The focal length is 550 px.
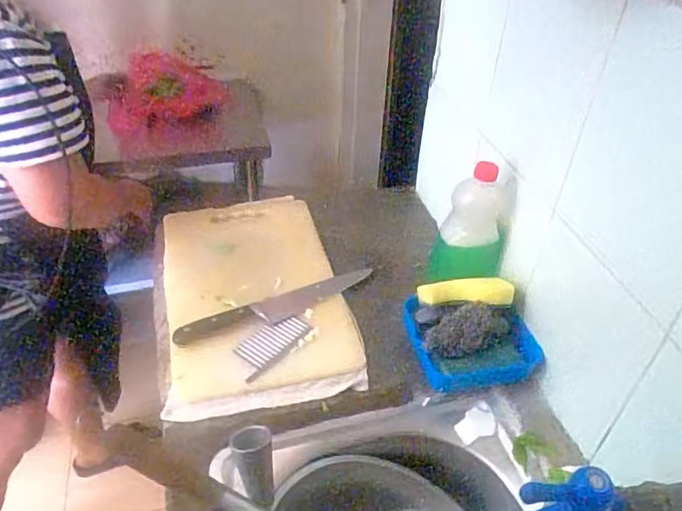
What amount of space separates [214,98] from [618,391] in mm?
1129

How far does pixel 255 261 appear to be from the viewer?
3.023 ft

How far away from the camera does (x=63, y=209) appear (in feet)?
2.694

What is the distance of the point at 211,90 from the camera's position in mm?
1368

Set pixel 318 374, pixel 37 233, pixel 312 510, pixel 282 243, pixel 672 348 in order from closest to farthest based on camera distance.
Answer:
pixel 672 348 → pixel 312 510 → pixel 318 374 → pixel 37 233 → pixel 282 243

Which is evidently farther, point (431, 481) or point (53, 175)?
point (53, 175)

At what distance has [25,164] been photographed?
77.1cm

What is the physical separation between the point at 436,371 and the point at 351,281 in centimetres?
22.0

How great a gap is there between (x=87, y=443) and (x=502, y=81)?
147.1 cm

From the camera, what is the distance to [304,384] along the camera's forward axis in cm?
72.2

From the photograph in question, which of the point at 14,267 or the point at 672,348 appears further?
the point at 14,267

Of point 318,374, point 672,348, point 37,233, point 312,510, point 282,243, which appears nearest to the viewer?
point 672,348

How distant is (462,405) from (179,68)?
1.106 m

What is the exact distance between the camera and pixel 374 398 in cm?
71.9

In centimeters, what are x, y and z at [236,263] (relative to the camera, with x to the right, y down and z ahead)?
(-17.3, 1.3, 91.5)

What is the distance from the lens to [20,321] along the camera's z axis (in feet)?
2.977

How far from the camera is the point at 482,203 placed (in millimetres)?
735

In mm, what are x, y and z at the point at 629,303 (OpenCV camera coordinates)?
(303, 51, 572)

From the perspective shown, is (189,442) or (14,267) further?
(14,267)

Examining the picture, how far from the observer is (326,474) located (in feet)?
2.205

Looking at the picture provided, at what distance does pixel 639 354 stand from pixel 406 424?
0.292 meters

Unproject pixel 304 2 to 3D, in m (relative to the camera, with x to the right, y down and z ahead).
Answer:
(-0.058, -0.407, 0.885)

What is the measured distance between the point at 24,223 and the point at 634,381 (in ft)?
2.777
